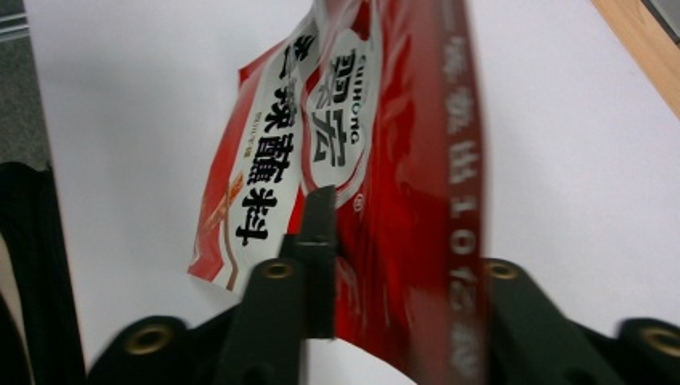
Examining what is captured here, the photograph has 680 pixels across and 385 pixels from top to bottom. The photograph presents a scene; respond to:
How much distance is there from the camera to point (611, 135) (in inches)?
11.72

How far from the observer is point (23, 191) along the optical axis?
12.82 inches

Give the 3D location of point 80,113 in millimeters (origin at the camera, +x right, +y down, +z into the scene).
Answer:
(-195, -60, 261)

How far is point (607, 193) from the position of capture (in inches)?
10.99

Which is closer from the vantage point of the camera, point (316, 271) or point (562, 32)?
point (316, 271)

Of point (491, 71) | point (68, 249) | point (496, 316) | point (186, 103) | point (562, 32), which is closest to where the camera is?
point (496, 316)

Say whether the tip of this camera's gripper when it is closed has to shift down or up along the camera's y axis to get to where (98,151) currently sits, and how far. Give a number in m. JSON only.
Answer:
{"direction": "up", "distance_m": 0.036}

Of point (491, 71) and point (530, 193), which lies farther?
point (491, 71)

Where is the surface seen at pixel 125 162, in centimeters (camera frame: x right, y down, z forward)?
(-15.5, -2.1, 25.2)

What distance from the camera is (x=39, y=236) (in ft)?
1.003

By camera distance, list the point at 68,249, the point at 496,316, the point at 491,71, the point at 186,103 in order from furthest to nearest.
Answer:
the point at 491,71 > the point at 186,103 > the point at 68,249 > the point at 496,316

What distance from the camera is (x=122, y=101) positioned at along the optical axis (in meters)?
0.267

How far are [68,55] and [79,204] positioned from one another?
0.128 m

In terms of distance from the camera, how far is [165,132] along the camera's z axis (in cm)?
26.2

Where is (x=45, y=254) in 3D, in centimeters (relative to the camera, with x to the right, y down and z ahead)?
(-25.6, 5.4, 30.1)

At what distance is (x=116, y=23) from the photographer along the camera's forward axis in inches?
11.37

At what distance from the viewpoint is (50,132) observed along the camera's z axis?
0.254 metres

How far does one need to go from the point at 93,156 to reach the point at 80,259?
7.4cm

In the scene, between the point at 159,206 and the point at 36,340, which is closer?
the point at 159,206

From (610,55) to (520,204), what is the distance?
0.189 m

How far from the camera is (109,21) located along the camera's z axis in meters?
0.289

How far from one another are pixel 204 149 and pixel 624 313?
1.079 feet

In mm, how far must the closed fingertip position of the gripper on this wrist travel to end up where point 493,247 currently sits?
182

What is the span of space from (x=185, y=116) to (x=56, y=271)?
0.180 metres

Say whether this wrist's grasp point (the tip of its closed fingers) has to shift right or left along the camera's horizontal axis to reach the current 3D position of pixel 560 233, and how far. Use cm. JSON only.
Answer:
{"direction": "right", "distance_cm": 16.0}

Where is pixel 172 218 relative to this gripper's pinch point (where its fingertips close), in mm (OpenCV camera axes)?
(-125, 12, 130)

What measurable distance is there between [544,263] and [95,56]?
383 millimetres
